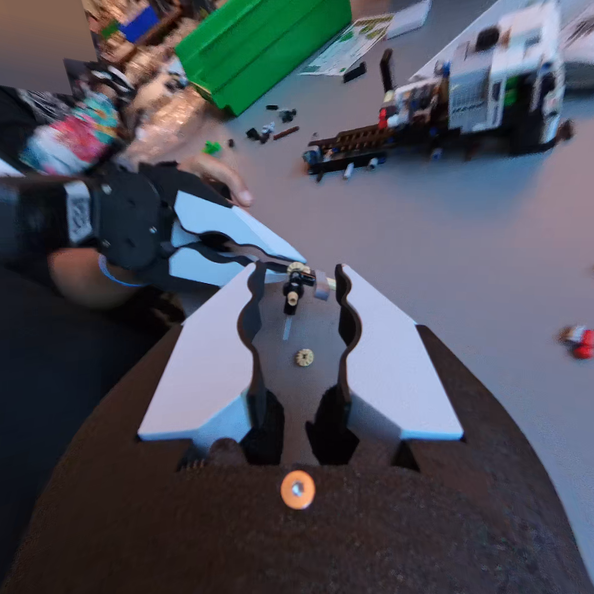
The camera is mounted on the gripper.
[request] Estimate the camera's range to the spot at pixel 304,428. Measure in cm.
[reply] About 18.1cm from the camera.
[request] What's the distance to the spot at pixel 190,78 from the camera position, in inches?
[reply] 23.1in.
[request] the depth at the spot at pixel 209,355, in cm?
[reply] Maybe 8.3cm.
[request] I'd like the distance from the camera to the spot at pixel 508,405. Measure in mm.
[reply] Roughly 139mm from the viewpoint.
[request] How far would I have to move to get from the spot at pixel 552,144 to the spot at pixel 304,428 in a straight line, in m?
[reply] Around 0.261m, point to point.
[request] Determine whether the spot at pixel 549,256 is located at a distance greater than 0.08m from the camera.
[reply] yes
